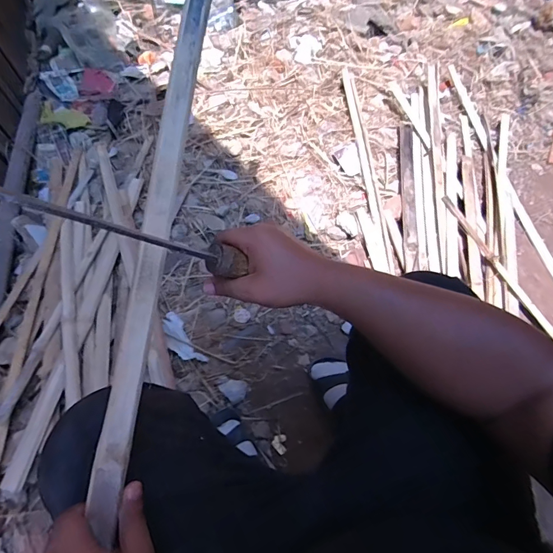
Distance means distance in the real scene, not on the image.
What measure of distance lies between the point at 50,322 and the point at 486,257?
990 millimetres

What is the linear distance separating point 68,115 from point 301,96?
0.68m

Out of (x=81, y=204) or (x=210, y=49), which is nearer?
(x=81, y=204)

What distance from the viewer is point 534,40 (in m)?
1.31

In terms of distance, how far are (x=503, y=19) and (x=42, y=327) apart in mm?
1757

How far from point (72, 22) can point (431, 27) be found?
46.55 inches

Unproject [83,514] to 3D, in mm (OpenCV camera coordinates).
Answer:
(-173, 215, 360)

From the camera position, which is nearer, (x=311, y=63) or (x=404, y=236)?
(x=404, y=236)

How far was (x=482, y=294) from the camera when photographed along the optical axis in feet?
2.89

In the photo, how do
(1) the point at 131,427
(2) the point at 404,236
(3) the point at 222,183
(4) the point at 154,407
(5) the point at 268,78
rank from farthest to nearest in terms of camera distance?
(5) the point at 268,78 → (3) the point at 222,183 → (2) the point at 404,236 → (4) the point at 154,407 → (1) the point at 131,427

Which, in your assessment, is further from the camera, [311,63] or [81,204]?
[311,63]

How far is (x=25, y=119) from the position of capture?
117.8 centimetres

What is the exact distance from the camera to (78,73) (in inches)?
49.74

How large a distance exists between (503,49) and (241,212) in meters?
1.03

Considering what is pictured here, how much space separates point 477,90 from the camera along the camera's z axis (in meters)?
1.20

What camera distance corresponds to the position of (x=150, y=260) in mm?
402

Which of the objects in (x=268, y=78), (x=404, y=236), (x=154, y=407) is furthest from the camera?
(x=268, y=78)

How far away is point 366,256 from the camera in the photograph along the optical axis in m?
0.94

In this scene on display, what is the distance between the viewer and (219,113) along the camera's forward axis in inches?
46.24

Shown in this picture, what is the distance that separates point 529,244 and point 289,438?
2.529 ft

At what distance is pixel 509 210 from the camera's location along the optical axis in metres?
0.99

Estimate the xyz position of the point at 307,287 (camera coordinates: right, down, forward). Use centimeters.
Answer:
(3.2, 1.1, 37.8)

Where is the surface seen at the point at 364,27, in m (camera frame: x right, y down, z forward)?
(0.300, -0.840, 1.308)
